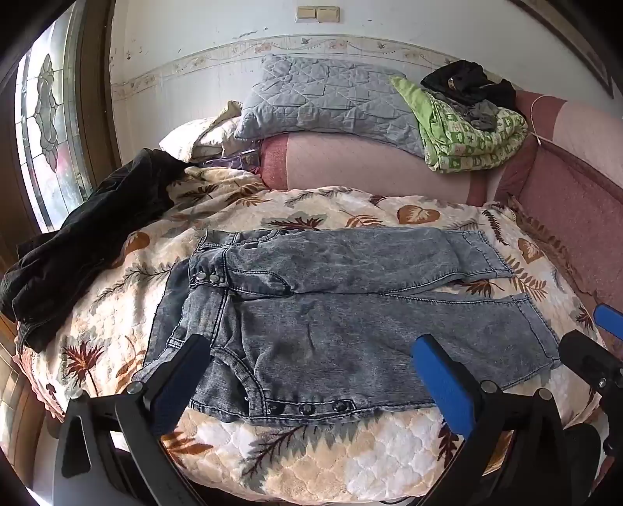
### hey which is further back, the spot at (463,137) or the spot at (403,440)
Answer in a sentence.
Ranking the spot at (463,137) and the spot at (403,440) by depth, the farther comes out as the spot at (463,137).

### Tell me the distance from the viewpoint to the spot at (208,450). Answer in a sentence.
From the viewpoint of this photo, the spot at (208,450) is 178 millimetres away.

### Which of the spot at (328,403) and the spot at (208,224) is at the front, depth-wise? Answer in a sentence.
Looking at the spot at (328,403) and the spot at (208,224), what sits nearer the lens is the spot at (328,403).

### From the camera, how far is the spot at (280,404)? Answer in a sentence.
The spot at (280,404) has a depth from the camera of 206 millimetres.

### camera to the spot at (247,300) distance pls
Answer in a sentence.
The spot at (247,300) has a depth from the camera of 341 millimetres.

### Between the spot at (247,300) and the spot at (280,404), how far is it? Answer in a sentence.
From the spot at (280,404) to the spot at (247,300) it is 172 millimetres.

### What is the Euclidean distance between the spot at (403,440) and the spot at (328,403)? Answer in a sentence.
The vector from the spot at (403,440) to the spot at (328,403) has a length of 94 millimetres.

